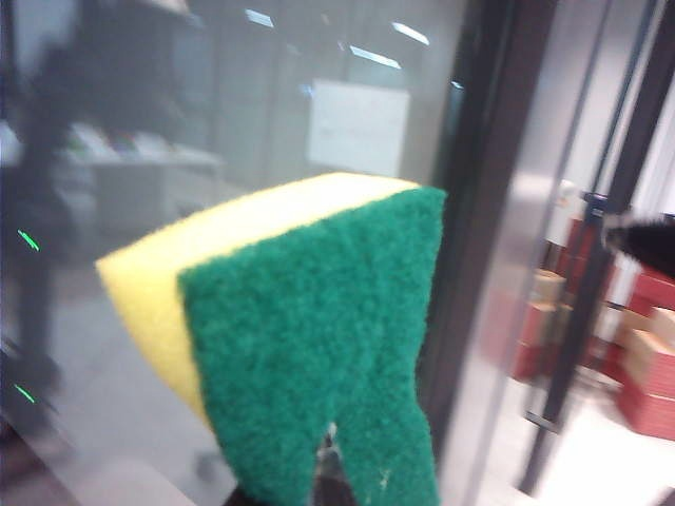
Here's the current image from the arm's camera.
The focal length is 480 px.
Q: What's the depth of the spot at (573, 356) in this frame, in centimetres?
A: about 164.6 cm
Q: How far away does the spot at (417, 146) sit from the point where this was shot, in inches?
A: about 20.6 in
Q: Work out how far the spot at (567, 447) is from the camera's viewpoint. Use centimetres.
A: about 226.2 cm
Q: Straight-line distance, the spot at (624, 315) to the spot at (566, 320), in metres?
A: about 1.483 m
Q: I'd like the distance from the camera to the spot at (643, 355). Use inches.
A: about 98.9 in
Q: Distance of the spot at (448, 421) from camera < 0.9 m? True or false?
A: true
